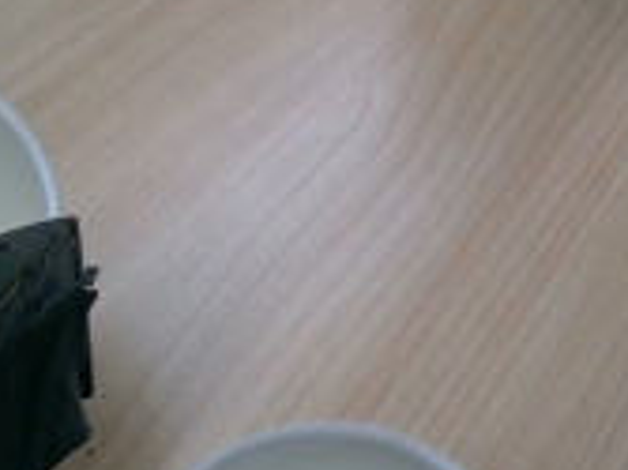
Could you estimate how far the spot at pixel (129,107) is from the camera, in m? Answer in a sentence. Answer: The range from the camera to the spot at pixel (129,107) is 0.244 m.
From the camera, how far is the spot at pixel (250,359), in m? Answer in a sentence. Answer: Seen from the camera, the spot at pixel (250,359) lies at a depth of 0.217 m.
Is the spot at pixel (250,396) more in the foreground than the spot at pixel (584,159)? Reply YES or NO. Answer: YES.
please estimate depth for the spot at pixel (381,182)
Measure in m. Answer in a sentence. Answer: The photo places the spot at pixel (381,182) at a depth of 0.243 m.
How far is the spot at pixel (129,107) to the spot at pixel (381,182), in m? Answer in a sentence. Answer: The segment joining the spot at pixel (129,107) and the spot at pixel (381,182) has a length of 0.078 m.
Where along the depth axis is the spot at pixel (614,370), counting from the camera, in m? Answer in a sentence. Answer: The camera's distance to the spot at pixel (614,370) comes out to 0.228 m.
